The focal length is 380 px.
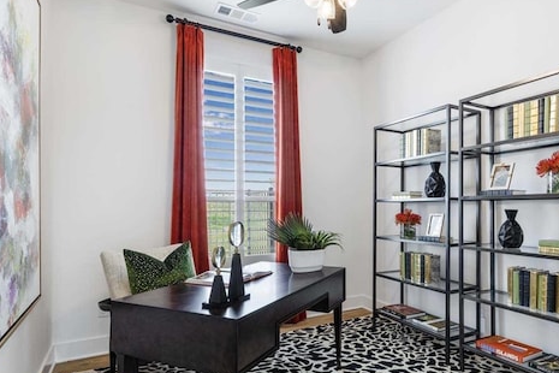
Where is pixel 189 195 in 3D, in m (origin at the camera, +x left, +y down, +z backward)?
(0.77, 0.09, -3.44)

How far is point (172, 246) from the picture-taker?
317 centimetres

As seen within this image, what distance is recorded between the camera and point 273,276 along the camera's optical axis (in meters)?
2.48

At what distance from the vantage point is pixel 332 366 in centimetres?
269

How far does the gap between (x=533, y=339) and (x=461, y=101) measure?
1.79m

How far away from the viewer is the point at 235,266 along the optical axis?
1.92 meters

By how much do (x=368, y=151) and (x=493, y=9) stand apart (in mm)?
1877

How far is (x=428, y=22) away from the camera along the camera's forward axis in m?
3.52

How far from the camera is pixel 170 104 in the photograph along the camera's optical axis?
11.7ft

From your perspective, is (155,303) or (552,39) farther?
(552,39)

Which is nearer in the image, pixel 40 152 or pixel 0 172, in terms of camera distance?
pixel 0 172

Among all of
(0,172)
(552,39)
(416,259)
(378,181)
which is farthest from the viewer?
(378,181)

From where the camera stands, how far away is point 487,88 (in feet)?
9.60

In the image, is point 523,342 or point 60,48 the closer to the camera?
point 523,342

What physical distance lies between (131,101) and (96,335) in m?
1.95

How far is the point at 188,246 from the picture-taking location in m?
3.05

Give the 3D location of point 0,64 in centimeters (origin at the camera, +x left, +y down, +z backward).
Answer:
(114, -50, -173)

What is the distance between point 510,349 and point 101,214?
3.22 m

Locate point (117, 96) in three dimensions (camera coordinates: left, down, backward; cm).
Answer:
(134, -74, -340)

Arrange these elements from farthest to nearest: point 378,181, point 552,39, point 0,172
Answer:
point 378,181, point 552,39, point 0,172

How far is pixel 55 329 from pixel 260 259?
1.75m

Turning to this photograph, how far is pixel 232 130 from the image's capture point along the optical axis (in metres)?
3.79

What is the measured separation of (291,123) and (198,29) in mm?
1188
